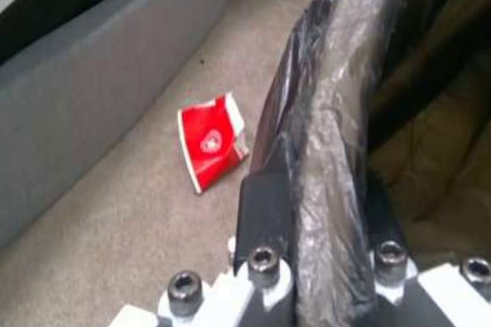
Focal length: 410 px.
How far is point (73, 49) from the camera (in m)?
0.55
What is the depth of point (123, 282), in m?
0.51
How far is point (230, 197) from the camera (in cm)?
62.1
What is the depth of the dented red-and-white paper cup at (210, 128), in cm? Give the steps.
Actual span ≈ 12.4 cm
Edge pixels: (201, 103), (225, 172)
Apparent span = sqrt((225 - 201)^2 + (172 - 103)^2) = 73 px
Depth = focal length * actual span / apparent span = 410 * 12.4 / 73 = 69.6 cm
